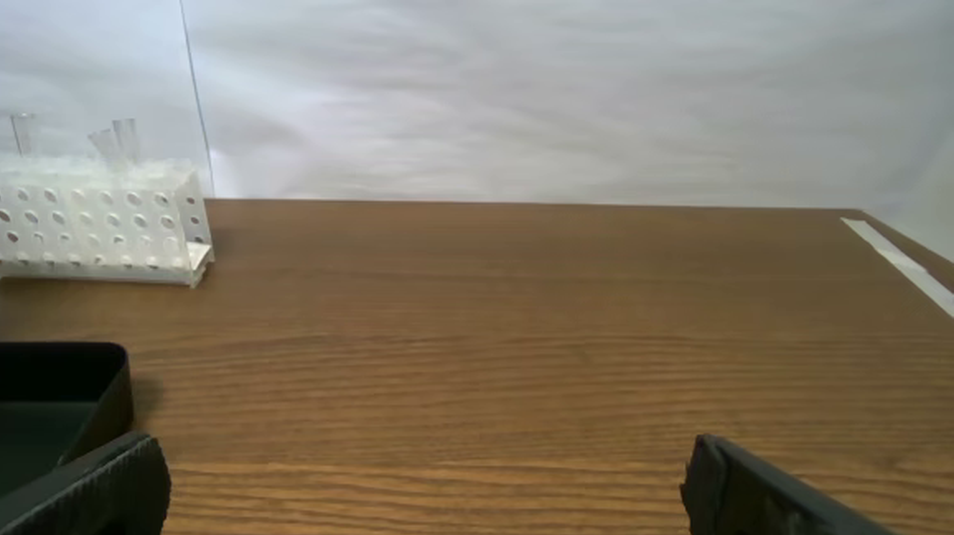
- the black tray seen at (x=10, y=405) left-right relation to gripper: left
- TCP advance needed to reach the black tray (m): 0.187
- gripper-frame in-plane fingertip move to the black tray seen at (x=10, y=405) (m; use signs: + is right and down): [-0.264, 0.144]
